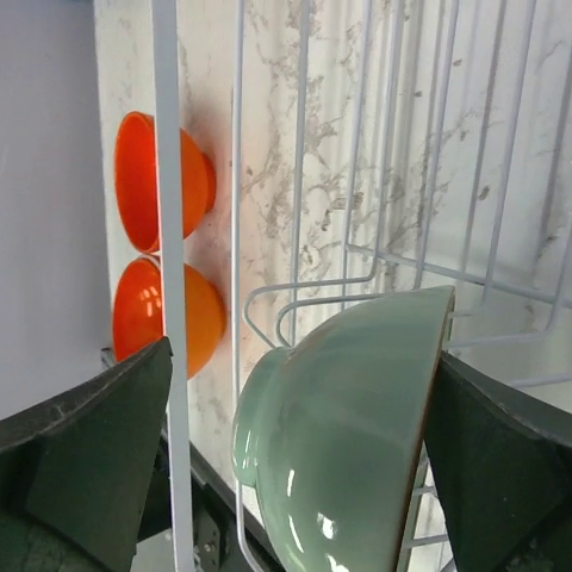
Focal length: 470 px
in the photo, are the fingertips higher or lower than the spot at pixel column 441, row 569 The fingertips are higher in the photo.
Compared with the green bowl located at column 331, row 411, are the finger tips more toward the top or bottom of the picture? The finger tips are closer to the top edge than the green bowl located at column 331, row 411.
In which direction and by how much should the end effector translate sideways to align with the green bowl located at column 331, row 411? Maybe 1.1 centimetres right.
